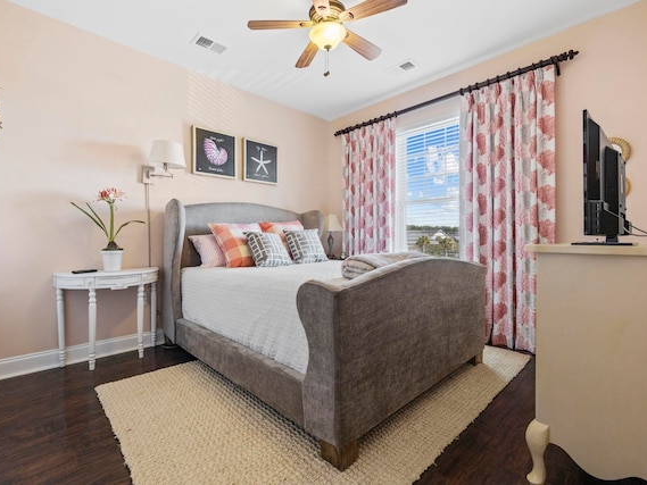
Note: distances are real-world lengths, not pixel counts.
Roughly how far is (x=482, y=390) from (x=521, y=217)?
4.96ft

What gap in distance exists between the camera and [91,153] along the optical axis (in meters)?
2.48

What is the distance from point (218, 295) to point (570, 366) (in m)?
1.85

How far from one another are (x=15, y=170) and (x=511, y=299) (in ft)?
13.0

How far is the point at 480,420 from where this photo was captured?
1.62m

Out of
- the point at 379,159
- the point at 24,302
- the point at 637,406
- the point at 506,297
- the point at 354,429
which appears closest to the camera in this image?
the point at 637,406

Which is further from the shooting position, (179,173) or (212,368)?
(179,173)

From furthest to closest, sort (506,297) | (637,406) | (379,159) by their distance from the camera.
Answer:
(379,159) > (506,297) > (637,406)

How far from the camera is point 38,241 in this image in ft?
7.34

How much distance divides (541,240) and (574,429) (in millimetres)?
1943

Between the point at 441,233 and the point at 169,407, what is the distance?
2.88m

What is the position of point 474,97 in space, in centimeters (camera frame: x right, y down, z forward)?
(143, -138, 302)

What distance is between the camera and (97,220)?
246cm

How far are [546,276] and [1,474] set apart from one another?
86.9 inches

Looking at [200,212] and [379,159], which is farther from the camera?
[379,159]

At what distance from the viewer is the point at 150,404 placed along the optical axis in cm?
173

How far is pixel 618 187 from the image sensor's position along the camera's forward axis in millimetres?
1250

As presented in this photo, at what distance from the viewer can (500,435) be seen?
4.93ft

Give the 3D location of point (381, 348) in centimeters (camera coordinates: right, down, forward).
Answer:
(25, 47, 139)

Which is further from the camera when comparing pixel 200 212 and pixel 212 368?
pixel 200 212

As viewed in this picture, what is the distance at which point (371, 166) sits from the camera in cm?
386

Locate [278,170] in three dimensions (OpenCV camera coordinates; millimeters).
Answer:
(-573, -893, 3882)

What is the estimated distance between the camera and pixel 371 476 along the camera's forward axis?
47.9 inches
